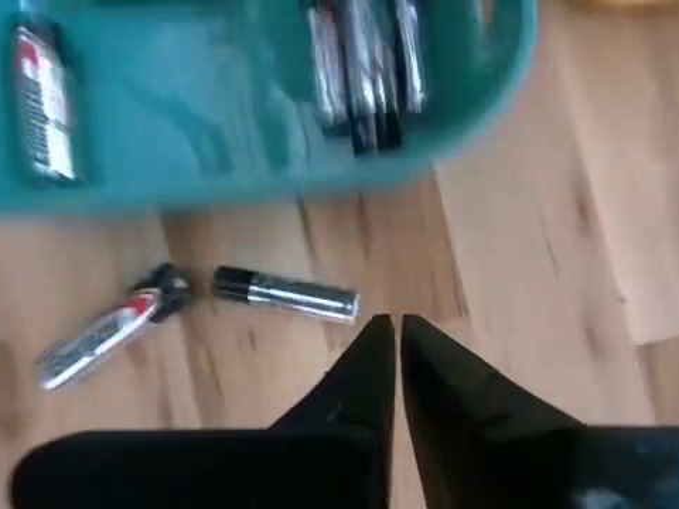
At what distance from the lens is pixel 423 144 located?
0.137m

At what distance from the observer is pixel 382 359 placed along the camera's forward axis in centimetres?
7.9

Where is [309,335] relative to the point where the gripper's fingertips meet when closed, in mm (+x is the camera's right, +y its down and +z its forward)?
(-24, 6, 35)

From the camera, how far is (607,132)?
137 mm

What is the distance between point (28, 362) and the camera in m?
0.155

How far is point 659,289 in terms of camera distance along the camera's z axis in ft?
0.433

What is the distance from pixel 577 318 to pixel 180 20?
0.160 metres

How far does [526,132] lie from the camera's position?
140 mm

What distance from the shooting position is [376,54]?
137 mm

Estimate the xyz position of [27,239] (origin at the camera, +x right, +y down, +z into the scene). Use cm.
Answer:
(-10.6, -0.5, 15.8)

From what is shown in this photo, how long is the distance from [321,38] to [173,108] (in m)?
0.054

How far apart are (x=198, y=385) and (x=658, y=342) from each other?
14.1cm

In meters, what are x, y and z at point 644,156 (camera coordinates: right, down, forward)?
(0.093, -0.030, 0.135)

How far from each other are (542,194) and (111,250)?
14.0 cm

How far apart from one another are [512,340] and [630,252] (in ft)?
0.144

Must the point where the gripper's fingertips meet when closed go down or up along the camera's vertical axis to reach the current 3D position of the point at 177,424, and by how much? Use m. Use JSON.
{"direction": "down", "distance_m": 0.035}

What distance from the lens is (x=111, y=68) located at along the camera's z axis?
0.157m

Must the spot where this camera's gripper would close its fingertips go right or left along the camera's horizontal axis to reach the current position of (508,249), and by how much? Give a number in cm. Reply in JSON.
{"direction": "right", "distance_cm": 3.7}

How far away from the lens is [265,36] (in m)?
0.152

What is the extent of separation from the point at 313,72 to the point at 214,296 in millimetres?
78

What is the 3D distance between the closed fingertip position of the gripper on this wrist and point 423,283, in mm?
36

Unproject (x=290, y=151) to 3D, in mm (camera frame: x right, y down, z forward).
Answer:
(-15, -33, 147)

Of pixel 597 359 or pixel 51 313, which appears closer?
pixel 597 359
